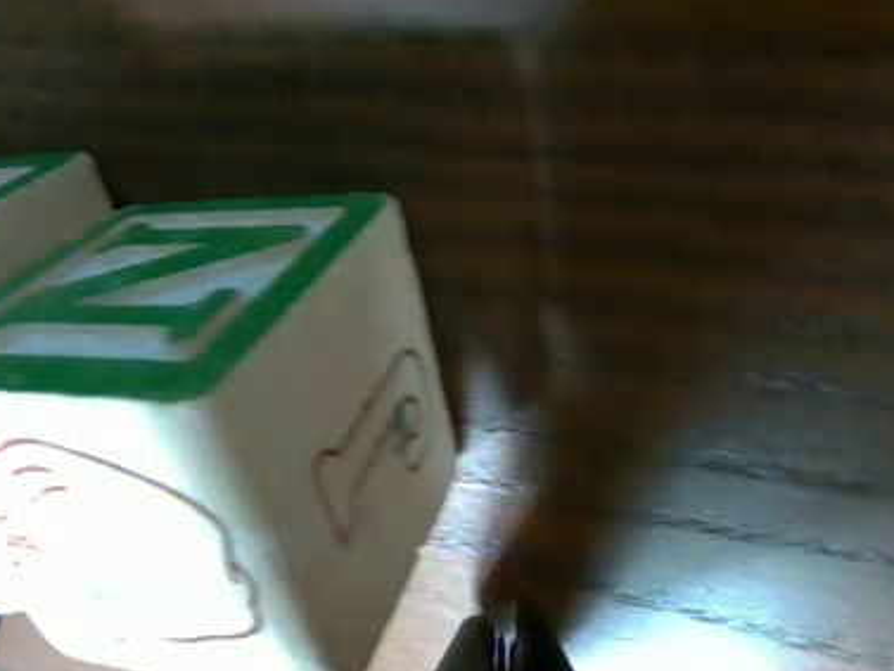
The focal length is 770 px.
**the whitish block seen at (186, 411) broader than 6 centimeters
Yes or no?**
No

